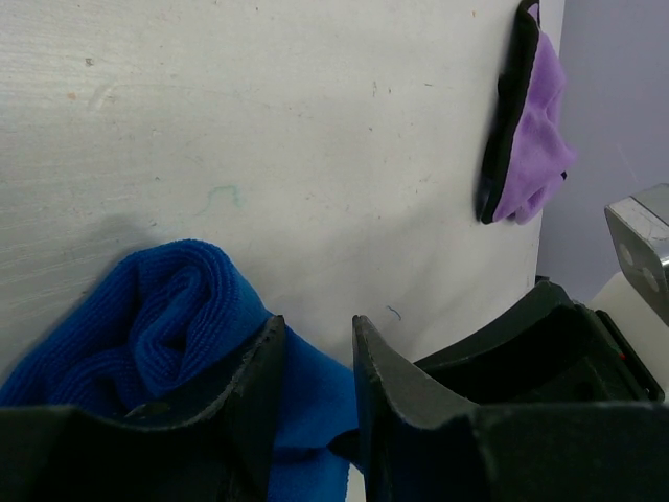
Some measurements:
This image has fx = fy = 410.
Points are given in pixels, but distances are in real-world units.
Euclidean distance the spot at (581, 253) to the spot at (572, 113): 22 cm
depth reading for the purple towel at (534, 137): 35 cm
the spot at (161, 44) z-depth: 12 cm
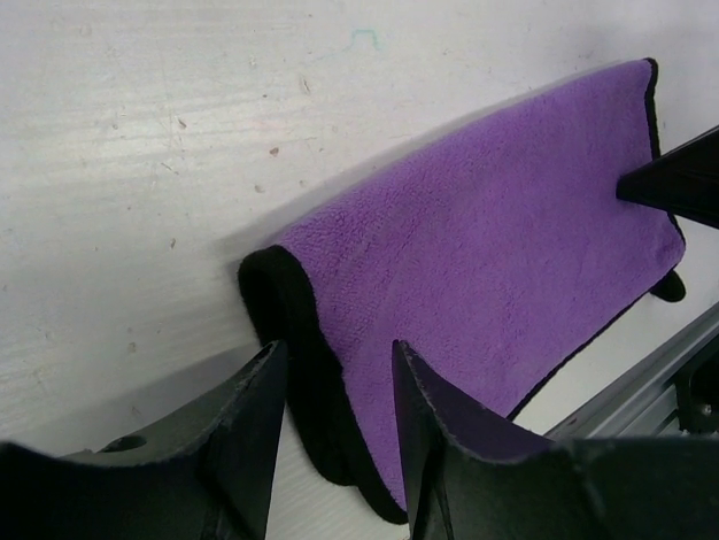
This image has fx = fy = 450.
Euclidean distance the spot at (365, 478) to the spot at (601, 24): 30 cm
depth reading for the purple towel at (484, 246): 22 cm
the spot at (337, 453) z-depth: 18 cm
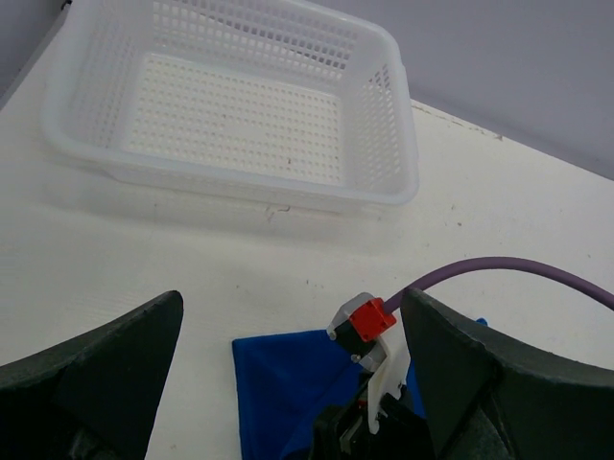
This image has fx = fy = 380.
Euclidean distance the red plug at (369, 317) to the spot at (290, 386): 19 cm
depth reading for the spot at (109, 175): 39 cm
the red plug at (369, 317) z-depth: 22 cm
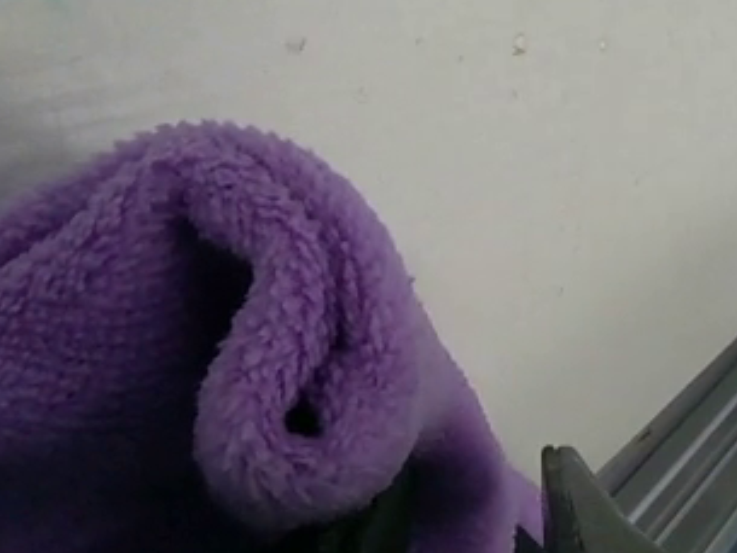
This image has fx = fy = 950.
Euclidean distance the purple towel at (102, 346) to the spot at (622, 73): 15 cm
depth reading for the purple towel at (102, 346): 10 cm
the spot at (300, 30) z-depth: 14 cm
